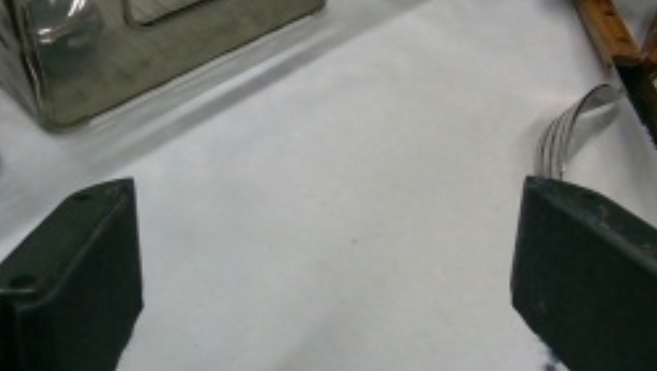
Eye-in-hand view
Question: Hey, which is nearer the camera, the fork at pixel (568, 127) or the spot at (337, 290)?
Answer: the spot at (337, 290)

Question: Hey, which is nearer the camera, the spot at (555, 135) or the spot at (287, 303)?
Answer: the spot at (287, 303)

Question: Hey, which is nearer the camera, the spot at (650, 177) or the spot at (145, 253)?
Answer: the spot at (145, 253)

Question: Hey, which is nearer the camera, the spot at (566, 151) or the spot at (17, 3)?
Answer: the spot at (17, 3)

Question: Taking depth into account, what's the distance between the fork at pixel (568, 127) and the spot at (650, 177), in centimeters?
Answer: ~3.5 cm

Question: How far from the spot at (17, 3) is the spot at (337, 290), in centimeters?
Answer: ~12.6 cm

